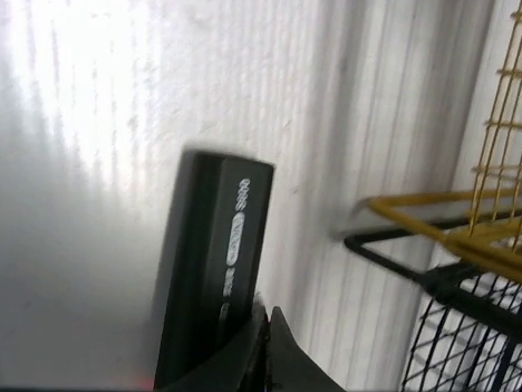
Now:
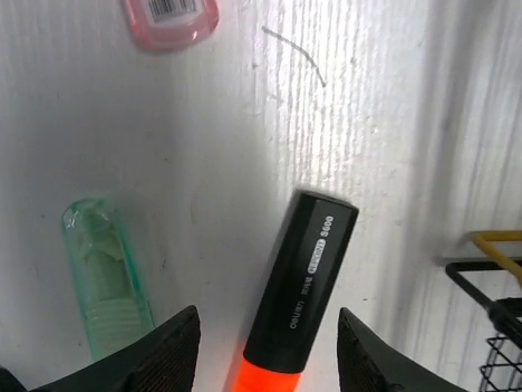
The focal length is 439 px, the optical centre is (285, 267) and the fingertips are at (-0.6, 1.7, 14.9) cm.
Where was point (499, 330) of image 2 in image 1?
[440, 302]
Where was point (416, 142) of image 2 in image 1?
[313, 84]
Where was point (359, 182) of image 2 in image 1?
[250, 135]
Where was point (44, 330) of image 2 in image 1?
out of view
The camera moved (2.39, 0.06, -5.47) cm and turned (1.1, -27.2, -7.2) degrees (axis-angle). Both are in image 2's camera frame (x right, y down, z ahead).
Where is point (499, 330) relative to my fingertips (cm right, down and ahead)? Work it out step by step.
Match in image 1: (440, 302)
Lens distortion: small
With the camera's turn undone = (440, 302) rotated by (-1.1, 27.2, 7.2) degrees = (740, 368)
Parallax in x = 740 − 499 = 241 px
Pixels from centre = 740 − 285 = 455 px
Depth = (focal length × move right − pixels from centre × move ahead) / parallax = (439 × 2.39 − 455 × (-5.47)) / 241 = (1049.21 − (-2488.85)) / 241 = 3538.06 / 241 = 14.7 cm
Right of the camera = (x − centre x) × depth / focal length = (499 − 285) × 14.7 / 439 = 7.2 cm
Down from the camera = (y − centre y) × depth / focal length = (330 − 267) × 14.7 / 439 = 2.1 cm
Offset = (right, down, depth) − fingertips = (7.2, 2.1, 14.7) − (-0.6, 1.7, 14.9) = (7.8, 0.4, -0.2) cm
Between the fingers? no
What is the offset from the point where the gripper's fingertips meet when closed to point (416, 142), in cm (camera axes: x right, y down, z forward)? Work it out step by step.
Match in image 1: (313, 84)
Lens distortion: small
With the camera's turn undone = (313, 84) rotated by (-1.1, 27.2, 7.2) degrees = (574, 83)
Parallax in x = 574 − 416 = 158 px
Pixels from centre = 574 − 285 = 289 px
Depth = (focal length × move right − pixels from centre × move ahead) / parallax = (439 × 2.39 − 289 × (-5.47)) / 158 = (1049.21 − (-1580.83)) / 158 = 2630.04 / 158 = 16.6 cm
Right of the camera = (x − centre x) × depth / focal length = (416 − 285) × 16.6 / 439 = 5.0 cm
Down from the camera = (y − centre y) × depth / focal length = (142 − 267) × 16.6 / 439 = -4.7 cm
Offset = (right, down, depth) − fingertips = (5.0, -4.7, 16.6) − (-0.6, 1.7, 14.9) = (5.6, -6.4, 1.7) cm
Between the fingers? no
